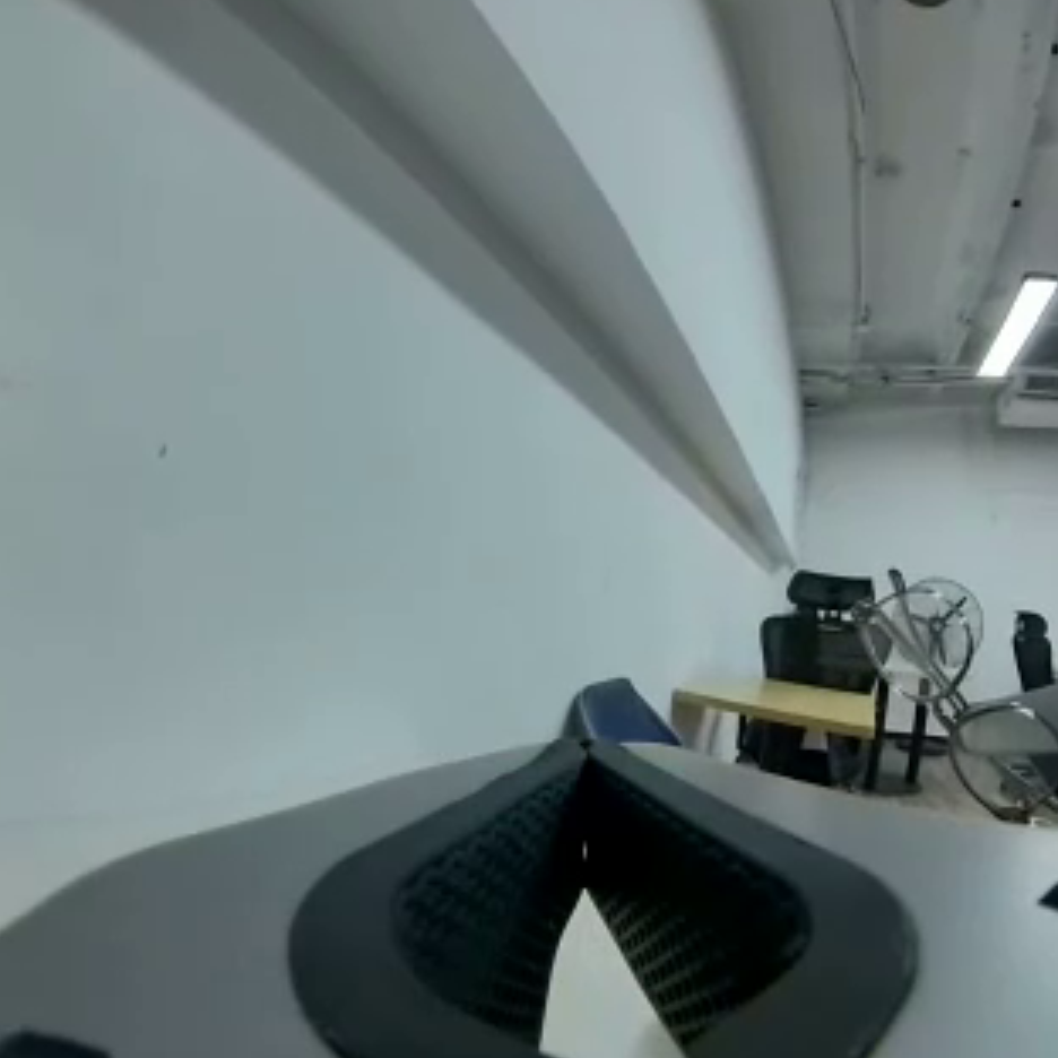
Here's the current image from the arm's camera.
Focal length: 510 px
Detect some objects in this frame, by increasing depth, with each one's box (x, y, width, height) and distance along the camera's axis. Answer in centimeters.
- blue chair: [570, 678, 112, 68], 103.6 cm
- wooden table: [671, 678, 214, 109], 158.3 cm
- black office chair: [739, 570, 139, 213], 194.1 cm
- black office chair: [1014, 610, 41, 82], 255.2 cm

